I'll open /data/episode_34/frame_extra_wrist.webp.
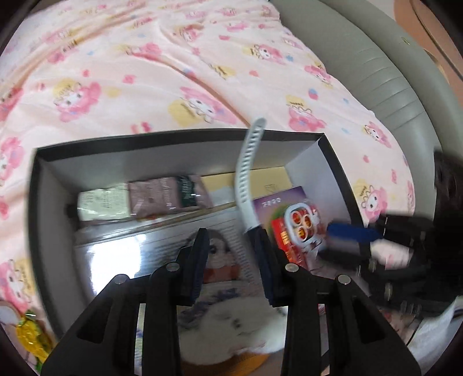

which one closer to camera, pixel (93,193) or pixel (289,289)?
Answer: pixel (289,289)
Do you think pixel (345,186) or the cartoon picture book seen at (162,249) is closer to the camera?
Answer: cartoon picture book seen at (162,249)
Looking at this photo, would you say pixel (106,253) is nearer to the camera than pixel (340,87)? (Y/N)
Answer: Y
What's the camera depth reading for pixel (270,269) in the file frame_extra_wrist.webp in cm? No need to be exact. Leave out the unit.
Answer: 8
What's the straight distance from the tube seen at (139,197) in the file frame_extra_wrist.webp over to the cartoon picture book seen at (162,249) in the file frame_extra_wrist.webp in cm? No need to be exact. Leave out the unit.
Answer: 5
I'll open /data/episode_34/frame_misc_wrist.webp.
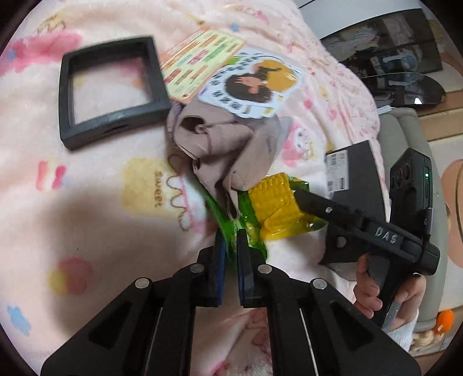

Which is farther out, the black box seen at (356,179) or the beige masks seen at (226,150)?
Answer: black box
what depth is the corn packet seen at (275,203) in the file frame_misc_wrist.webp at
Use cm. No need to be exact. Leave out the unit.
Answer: 14
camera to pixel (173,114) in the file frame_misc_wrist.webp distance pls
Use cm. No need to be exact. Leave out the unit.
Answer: 11
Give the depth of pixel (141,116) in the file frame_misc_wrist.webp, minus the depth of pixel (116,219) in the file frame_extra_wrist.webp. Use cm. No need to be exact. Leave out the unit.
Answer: -4
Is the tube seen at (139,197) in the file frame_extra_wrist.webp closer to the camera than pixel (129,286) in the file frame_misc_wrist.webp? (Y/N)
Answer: N
